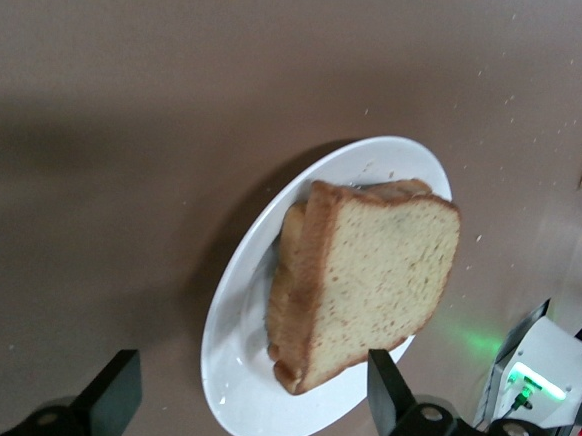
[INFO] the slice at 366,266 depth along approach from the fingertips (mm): 48
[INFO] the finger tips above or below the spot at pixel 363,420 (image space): above
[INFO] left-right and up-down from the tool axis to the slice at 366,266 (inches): right by 2; up by 1
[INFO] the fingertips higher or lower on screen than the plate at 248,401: higher
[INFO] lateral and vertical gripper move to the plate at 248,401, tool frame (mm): left by 10; down by 69
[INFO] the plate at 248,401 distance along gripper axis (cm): 8
